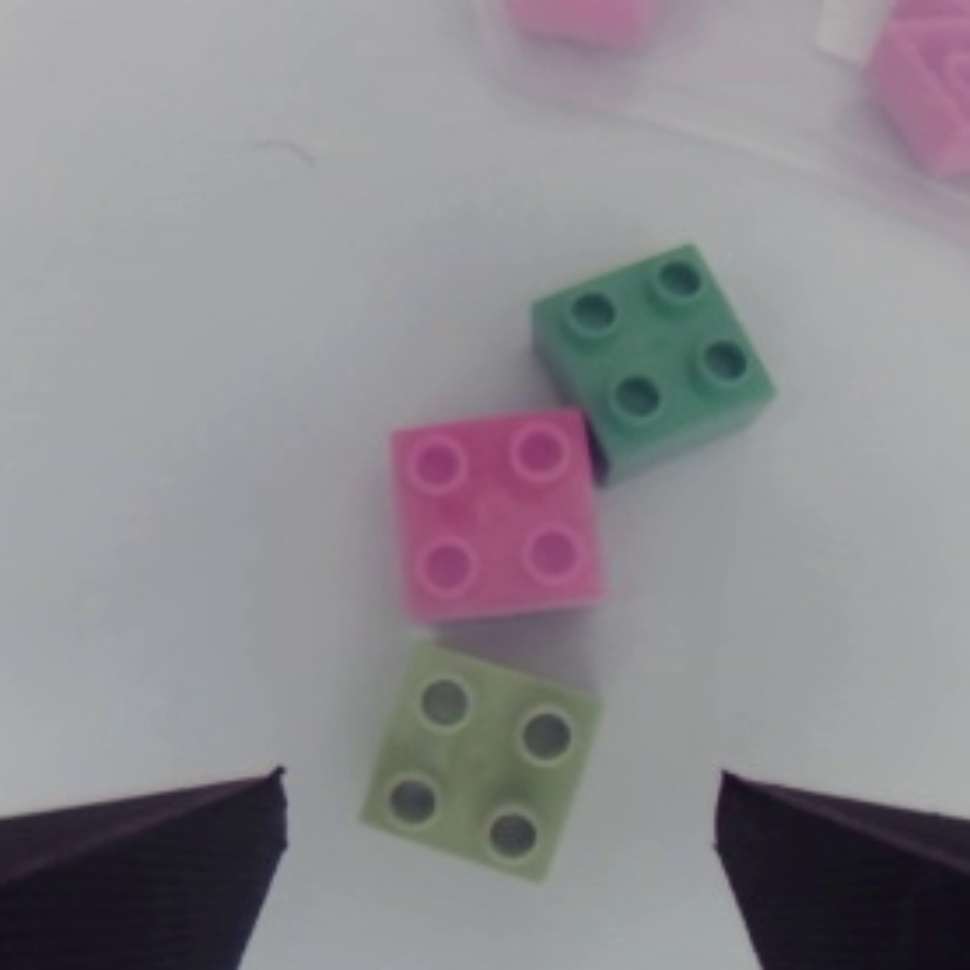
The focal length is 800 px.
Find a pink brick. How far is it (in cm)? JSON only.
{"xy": [499, 516], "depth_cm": 12.3}
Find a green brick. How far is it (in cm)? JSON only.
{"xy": [656, 358], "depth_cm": 12.6}
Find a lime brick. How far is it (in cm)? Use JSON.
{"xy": [485, 758], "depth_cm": 12.1}
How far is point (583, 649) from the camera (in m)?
0.140
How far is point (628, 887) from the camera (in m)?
0.136
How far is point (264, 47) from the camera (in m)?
0.156
